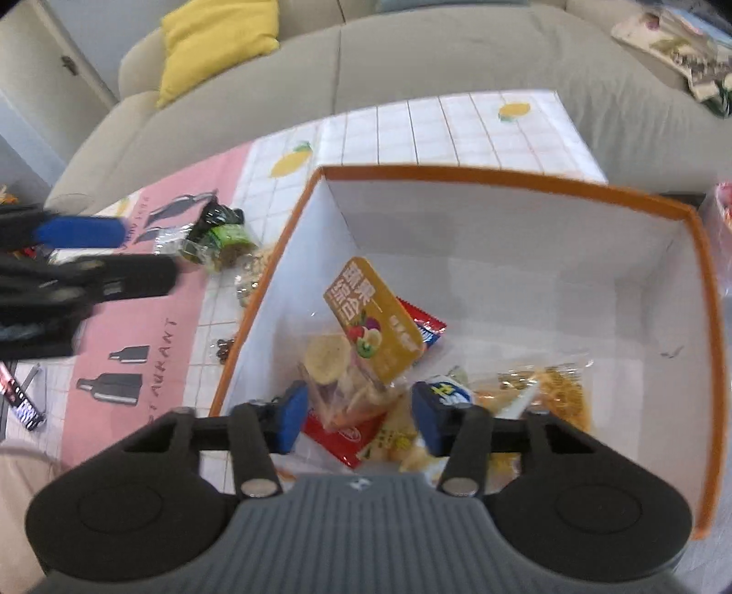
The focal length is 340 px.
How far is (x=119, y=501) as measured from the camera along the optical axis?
0.044 meters

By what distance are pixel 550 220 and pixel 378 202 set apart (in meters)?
0.135

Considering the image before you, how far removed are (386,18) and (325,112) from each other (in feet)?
1.605

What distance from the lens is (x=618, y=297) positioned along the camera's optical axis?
0.801ft

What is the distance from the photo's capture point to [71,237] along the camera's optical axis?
131 mm

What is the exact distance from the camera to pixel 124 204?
59.6 centimetres

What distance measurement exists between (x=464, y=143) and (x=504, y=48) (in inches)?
12.89

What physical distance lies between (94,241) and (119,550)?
0.175 meters

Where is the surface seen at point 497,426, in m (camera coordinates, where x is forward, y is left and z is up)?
(0.084, -0.037, -0.032)

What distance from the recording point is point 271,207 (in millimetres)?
420

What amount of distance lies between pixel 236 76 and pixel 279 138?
432mm

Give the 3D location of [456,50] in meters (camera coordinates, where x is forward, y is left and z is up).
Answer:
(0.494, -0.181, 0.491)

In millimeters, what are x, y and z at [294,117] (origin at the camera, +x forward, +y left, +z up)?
(538, 119, 343)

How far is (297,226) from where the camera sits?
0.778 feet

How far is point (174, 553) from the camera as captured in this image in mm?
36

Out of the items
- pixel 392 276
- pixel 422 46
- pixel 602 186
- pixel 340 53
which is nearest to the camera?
pixel 602 186

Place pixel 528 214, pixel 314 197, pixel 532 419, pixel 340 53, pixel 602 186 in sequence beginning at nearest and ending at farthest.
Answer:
1. pixel 532 419
2. pixel 602 186
3. pixel 528 214
4. pixel 314 197
5. pixel 340 53

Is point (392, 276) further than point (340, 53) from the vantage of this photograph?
No

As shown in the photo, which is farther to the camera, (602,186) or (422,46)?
(422,46)

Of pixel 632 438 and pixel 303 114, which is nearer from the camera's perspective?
pixel 632 438

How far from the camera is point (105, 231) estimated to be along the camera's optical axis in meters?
0.150

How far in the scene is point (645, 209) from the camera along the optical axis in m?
0.170

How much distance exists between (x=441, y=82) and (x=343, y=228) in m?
0.373
